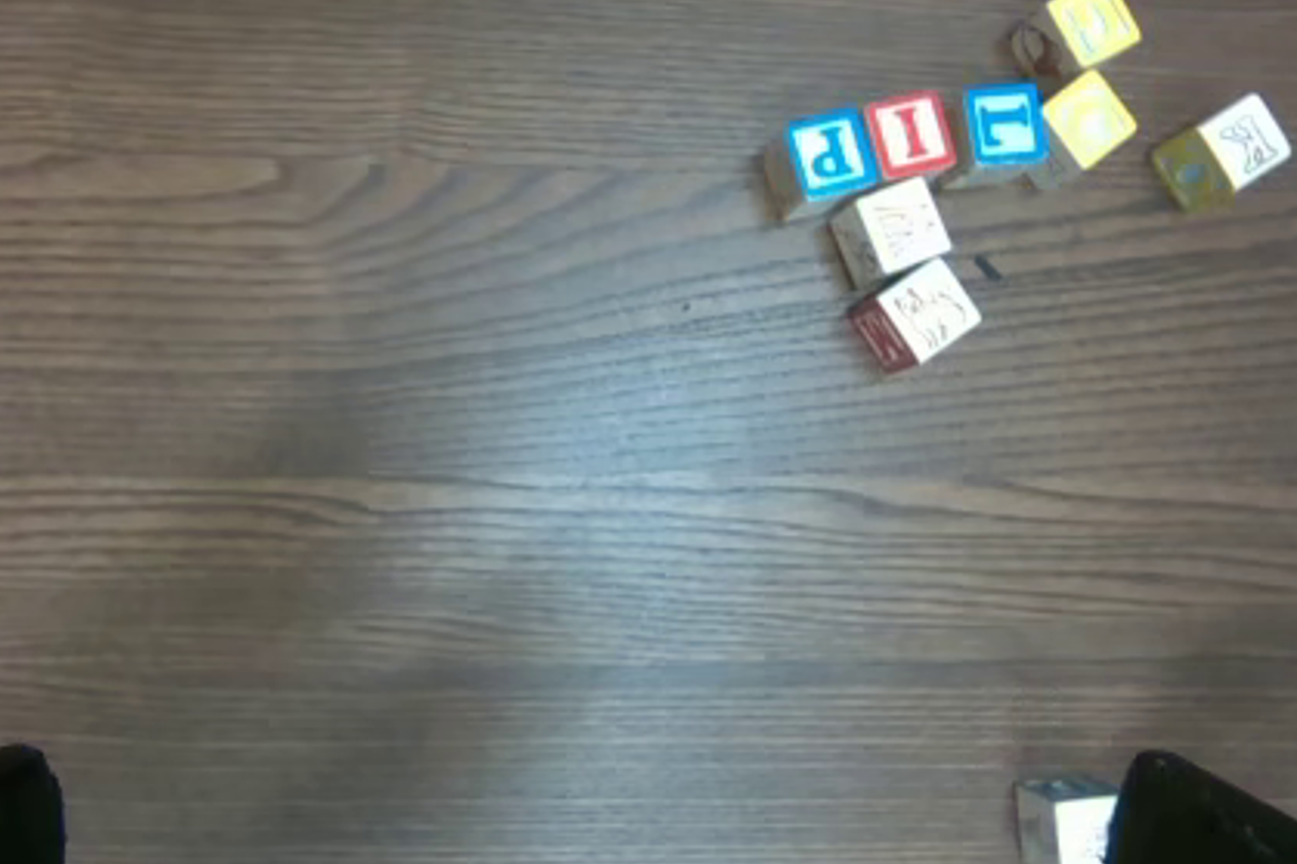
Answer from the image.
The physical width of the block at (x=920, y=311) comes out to 1.5 inches.
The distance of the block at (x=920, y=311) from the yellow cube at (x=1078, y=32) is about 5.1 inches.
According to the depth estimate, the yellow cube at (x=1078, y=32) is 15.3 inches from the camera.
